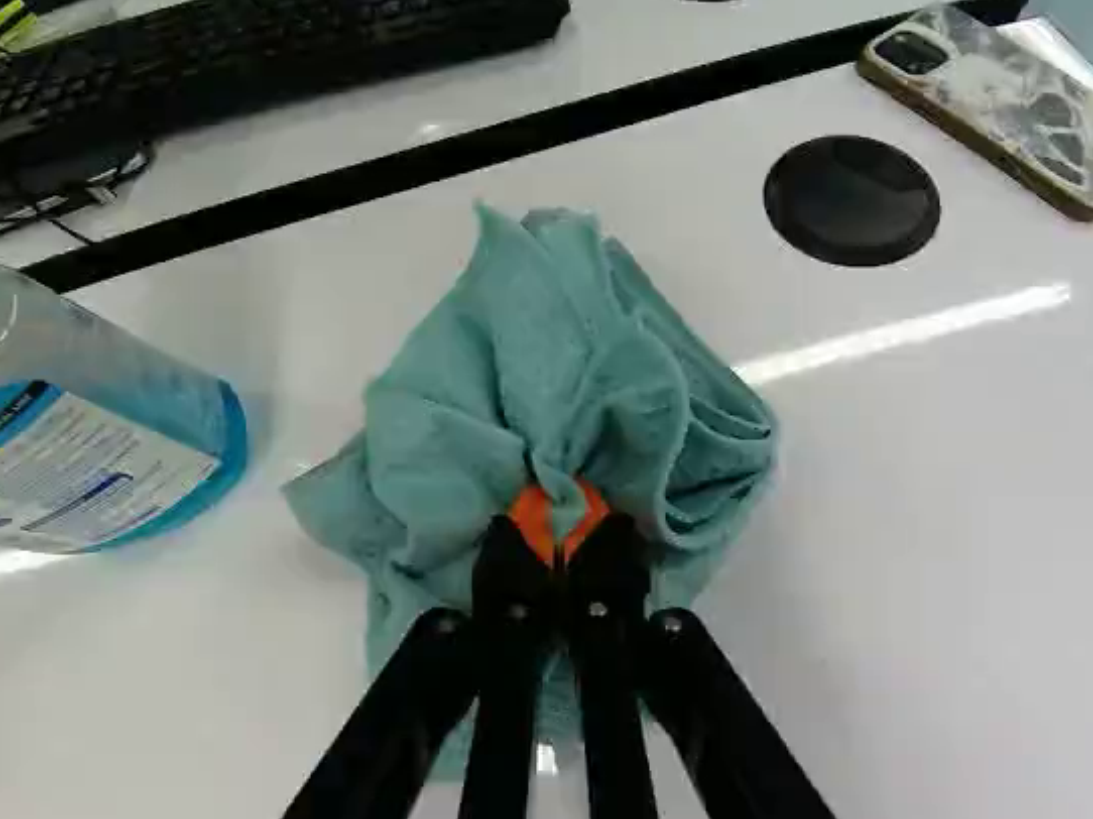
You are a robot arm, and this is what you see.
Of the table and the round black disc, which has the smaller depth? The table
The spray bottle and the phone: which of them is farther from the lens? The phone
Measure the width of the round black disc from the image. ~9.0 cm
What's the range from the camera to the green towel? ~15.4 cm
